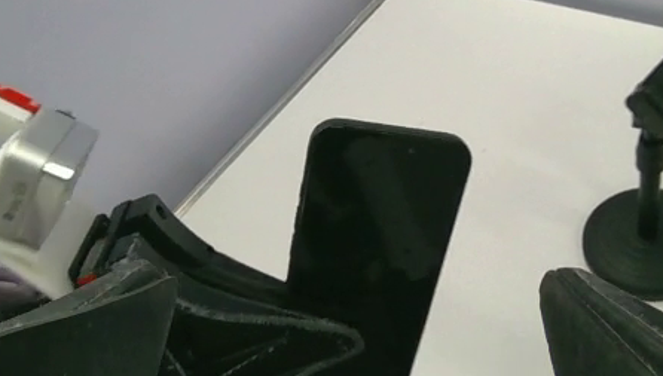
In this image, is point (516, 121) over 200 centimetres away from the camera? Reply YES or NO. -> NO
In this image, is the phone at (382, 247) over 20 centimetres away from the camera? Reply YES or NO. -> YES
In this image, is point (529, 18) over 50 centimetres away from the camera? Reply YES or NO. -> YES
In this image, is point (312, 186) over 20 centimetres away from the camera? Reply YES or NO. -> YES
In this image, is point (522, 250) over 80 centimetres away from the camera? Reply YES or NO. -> NO
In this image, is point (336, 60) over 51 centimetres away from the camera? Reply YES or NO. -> YES
